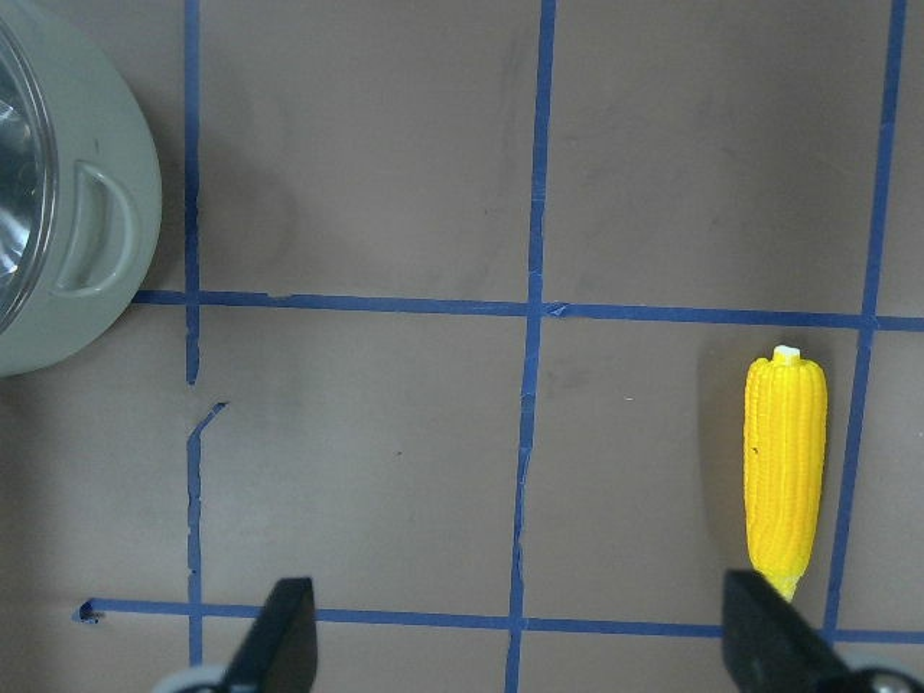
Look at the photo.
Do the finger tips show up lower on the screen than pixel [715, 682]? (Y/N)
N.
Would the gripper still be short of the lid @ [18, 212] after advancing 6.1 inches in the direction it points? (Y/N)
Y.
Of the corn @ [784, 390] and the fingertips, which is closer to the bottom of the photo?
The fingertips.
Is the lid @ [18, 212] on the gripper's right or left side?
Left.
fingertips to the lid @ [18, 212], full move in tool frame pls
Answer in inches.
11.7 inches to the left, 4.6 inches up and 10.7 inches forward.
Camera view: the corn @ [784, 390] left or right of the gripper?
Right.
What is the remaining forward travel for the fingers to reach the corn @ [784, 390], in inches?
10.9 inches.
